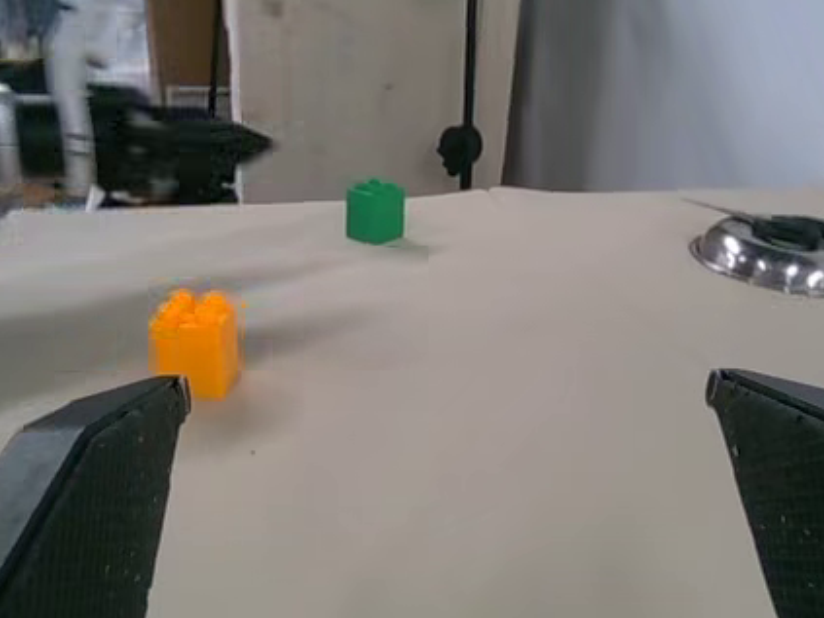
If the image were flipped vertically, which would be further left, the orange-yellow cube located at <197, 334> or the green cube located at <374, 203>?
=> The orange-yellow cube.
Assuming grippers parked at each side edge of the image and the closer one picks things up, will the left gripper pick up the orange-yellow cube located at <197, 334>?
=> Yes.
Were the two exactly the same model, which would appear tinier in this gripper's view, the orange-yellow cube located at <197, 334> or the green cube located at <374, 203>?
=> The green cube.
